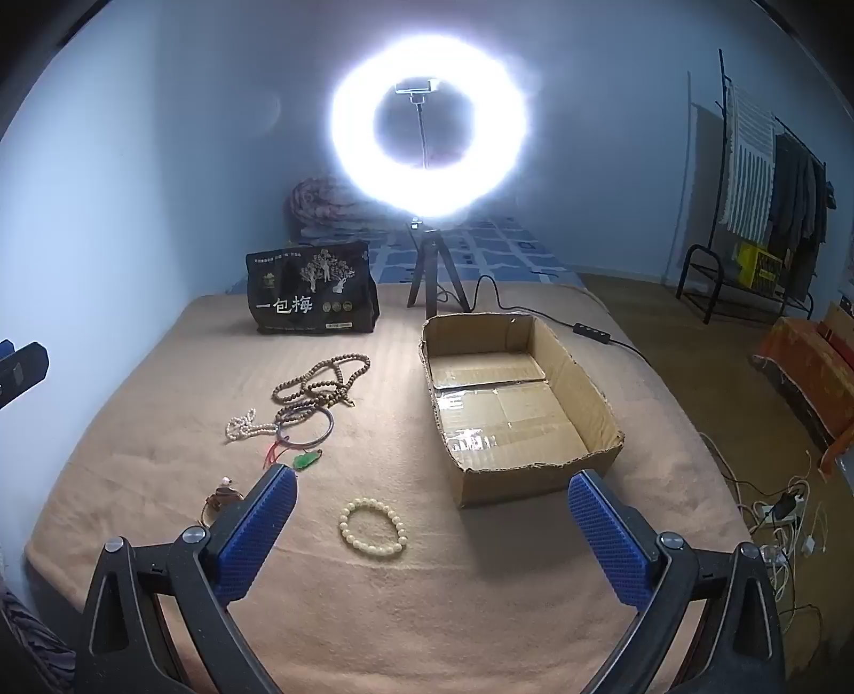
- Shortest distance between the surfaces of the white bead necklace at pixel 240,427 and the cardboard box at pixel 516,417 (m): 0.20
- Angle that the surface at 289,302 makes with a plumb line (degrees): 19
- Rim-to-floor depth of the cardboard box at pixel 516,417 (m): 0.06
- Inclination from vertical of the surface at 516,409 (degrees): 89
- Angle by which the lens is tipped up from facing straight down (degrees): 58
